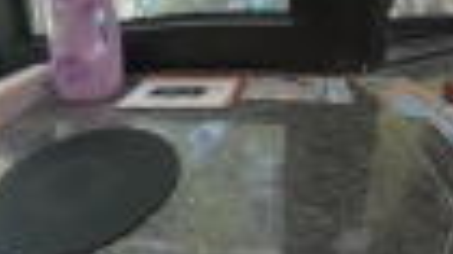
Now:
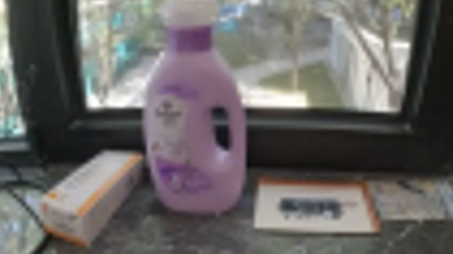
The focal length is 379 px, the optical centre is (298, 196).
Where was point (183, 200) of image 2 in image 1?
[70, 88]
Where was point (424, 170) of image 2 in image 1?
[319, 67]
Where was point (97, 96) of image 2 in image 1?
[40, 25]
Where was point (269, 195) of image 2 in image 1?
[147, 85]
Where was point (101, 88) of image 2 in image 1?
[43, 18]
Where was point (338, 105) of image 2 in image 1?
[229, 9]
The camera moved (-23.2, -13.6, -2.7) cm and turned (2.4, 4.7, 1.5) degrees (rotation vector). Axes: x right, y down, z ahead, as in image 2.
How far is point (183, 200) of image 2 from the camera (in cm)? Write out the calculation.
Match in image 1: (70, 88)
Lens distortion: too large to triangulate
Depth ≈ 47.7 cm
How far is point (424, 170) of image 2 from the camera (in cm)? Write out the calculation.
Match in image 1: (319, 67)
Lens distortion: too large to triangulate
Depth ≈ 60.5 cm
